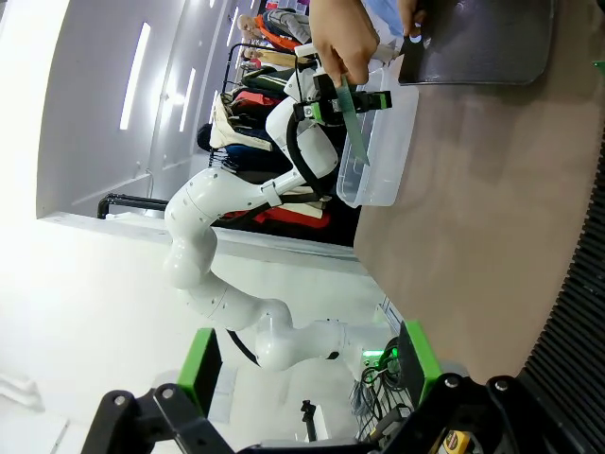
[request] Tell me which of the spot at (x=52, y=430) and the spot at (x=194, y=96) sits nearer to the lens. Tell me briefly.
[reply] The spot at (x=52, y=430) sits closer.
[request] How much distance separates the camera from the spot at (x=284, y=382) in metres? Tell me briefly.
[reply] About 2.25m from the camera.
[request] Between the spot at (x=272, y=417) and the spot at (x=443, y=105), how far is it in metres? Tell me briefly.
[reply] Around 2.46m.
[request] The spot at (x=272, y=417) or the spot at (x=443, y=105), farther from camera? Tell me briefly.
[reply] The spot at (x=272, y=417), by depth.
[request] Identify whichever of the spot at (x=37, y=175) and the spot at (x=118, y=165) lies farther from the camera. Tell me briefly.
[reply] That would be the spot at (x=118, y=165).
